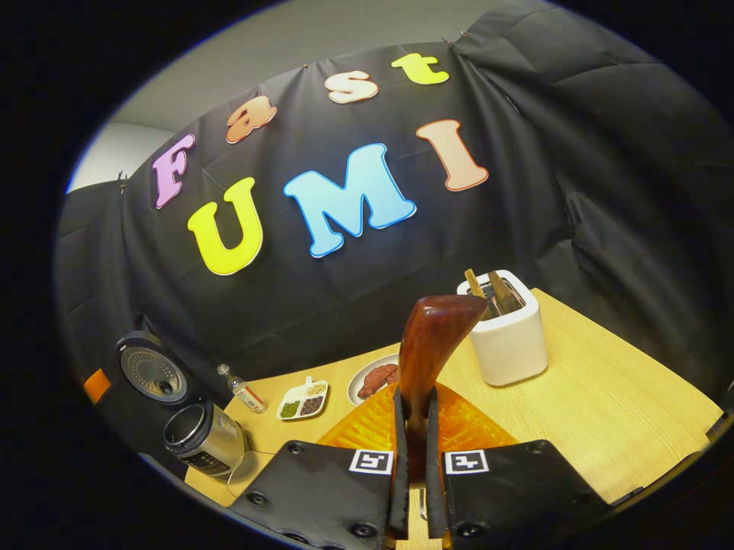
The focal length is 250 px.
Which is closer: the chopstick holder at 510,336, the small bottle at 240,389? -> chopstick holder
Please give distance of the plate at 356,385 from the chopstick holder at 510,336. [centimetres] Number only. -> 41.0
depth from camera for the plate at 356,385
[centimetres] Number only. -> 56.3
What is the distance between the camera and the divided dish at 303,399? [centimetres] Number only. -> 58.8
